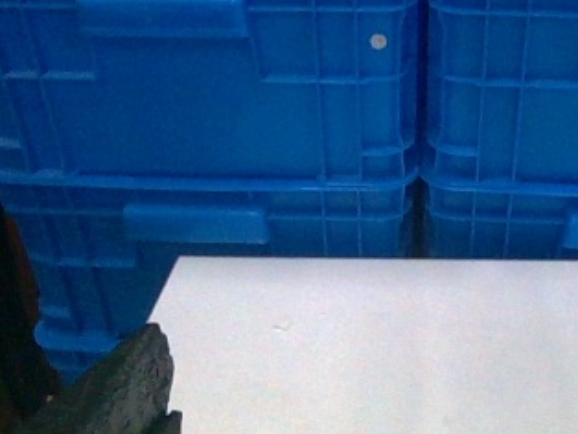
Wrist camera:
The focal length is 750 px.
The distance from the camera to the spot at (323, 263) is 54.5 centimetres.
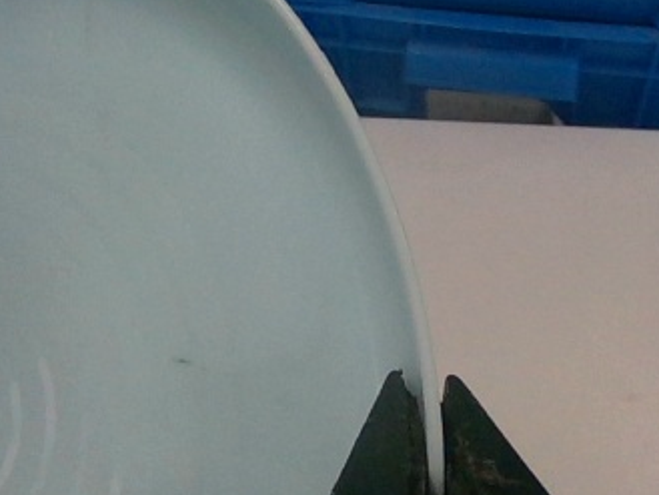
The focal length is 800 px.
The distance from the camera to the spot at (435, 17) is 46.7 centimetres.
